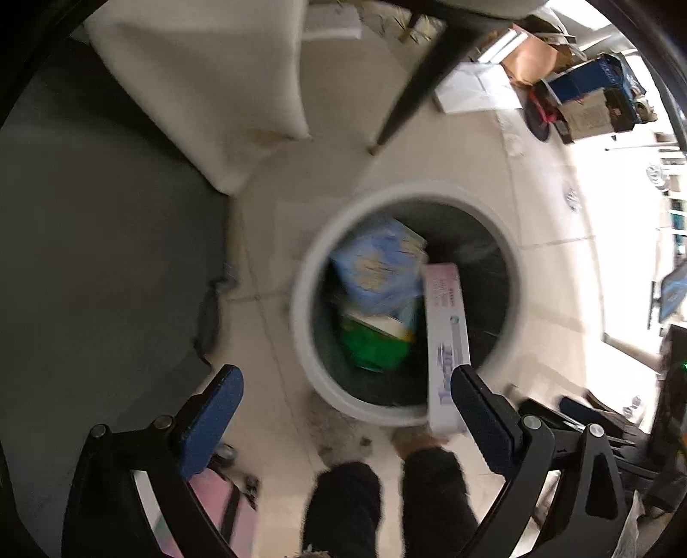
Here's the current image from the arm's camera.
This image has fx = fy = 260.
- distance from camera to pixel (154,232): 0.22 m
- distance from camera to pixel (308,362): 0.24 m
- distance from camera to pixel (457,223): 0.28 m
- distance from camera to pixel (504,244): 0.24 m
- distance from camera to pixel (433,371): 0.26 m
- distance from camera to pixel (300,382): 0.53 m
- camera range to pixel (168,121): 0.17 m
